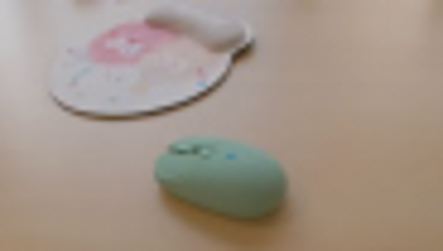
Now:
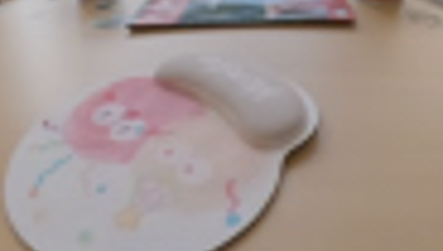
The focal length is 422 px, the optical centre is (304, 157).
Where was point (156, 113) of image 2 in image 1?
[149, 39]
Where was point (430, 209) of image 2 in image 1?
[322, 78]
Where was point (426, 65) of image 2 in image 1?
[331, 8]
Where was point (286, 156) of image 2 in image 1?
[233, 55]
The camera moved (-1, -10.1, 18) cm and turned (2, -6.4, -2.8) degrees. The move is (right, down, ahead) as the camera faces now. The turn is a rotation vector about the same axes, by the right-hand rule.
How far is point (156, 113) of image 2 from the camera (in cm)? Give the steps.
Match in image 1: (149, 39)
Lens distortion: too large to triangulate
Depth by eye ≈ 33.1 cm
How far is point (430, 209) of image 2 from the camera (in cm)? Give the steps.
Match in image 1: (322, 78)
Lens distortion: too large to triangulate
Depth by eye ≈ 26.8 cm
